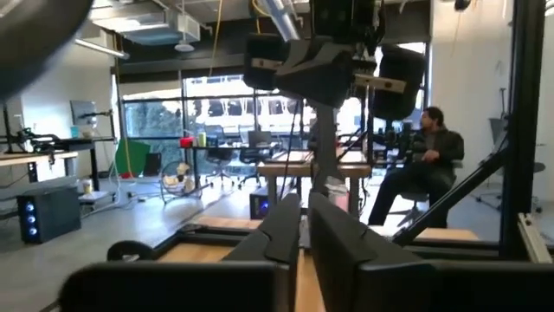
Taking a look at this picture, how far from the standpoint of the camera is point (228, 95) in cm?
447.9

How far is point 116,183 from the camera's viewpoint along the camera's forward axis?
465.5cm

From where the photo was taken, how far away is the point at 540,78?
0.52 meters

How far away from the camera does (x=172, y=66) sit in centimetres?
467.3

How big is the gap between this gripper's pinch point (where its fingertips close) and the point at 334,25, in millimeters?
226

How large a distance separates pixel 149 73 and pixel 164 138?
114.7cm

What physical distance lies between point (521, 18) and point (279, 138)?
11.446ft

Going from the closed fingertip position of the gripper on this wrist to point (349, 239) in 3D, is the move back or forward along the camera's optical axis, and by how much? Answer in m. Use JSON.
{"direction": "back", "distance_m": 0.041}

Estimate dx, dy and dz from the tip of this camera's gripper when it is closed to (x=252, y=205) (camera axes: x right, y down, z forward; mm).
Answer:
(-257, 416, 2483)

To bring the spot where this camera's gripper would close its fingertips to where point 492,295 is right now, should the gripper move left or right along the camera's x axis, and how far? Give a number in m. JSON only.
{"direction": "right", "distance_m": 0.017}

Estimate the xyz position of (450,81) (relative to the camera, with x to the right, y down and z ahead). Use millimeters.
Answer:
(2202, -996, 3566)

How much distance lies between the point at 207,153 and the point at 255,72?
415.1cm

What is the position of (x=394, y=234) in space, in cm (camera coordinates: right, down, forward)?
(26.1, 17.1, 63.1)

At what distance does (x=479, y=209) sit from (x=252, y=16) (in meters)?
4.09

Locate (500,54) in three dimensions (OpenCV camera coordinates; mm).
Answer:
(2746, -1293, 3430)

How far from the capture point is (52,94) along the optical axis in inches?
148.00

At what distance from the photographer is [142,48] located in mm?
4754

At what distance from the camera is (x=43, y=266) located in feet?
7.59

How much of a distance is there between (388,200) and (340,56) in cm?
255.0

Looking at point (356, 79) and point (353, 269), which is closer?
point (353, 269)

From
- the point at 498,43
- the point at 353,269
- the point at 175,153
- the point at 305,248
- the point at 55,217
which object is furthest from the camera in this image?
the point at 175,153

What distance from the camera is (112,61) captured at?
4758mm

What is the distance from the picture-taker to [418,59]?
0.24 meters

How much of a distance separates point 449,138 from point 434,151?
22.4 cm

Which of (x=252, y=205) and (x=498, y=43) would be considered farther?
(x=498, y=43)

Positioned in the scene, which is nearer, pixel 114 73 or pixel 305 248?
pixel 305 248

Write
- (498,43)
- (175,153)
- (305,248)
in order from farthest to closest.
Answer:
(175,153), (498,43), (305,248)
